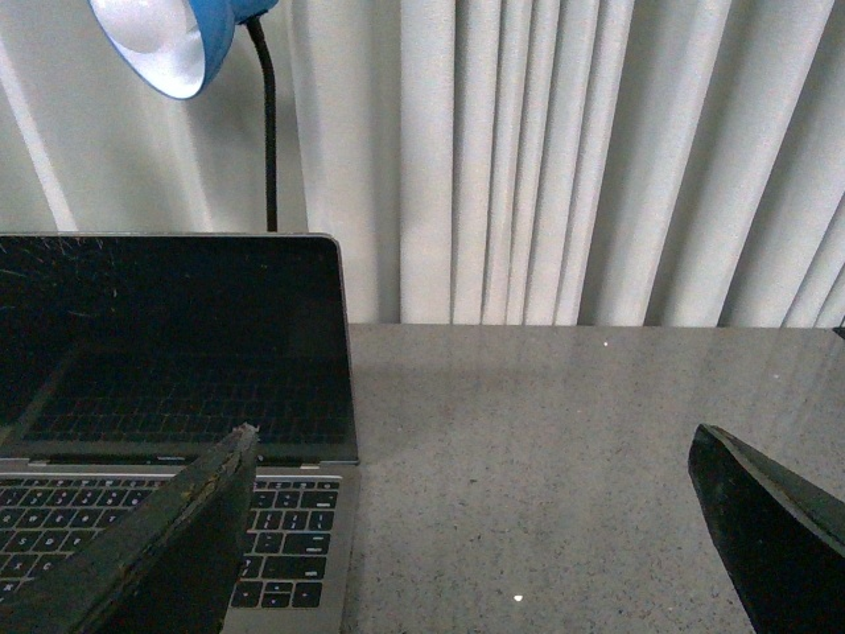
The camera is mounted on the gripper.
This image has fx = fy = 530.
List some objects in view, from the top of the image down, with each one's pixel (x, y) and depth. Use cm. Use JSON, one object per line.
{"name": "blue lamp", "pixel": [177, 46], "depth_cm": 35.1}
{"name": "white curtain", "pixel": [681, 163], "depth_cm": 51.9}
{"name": "silver laptop", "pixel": [136, 461], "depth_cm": 42.1}

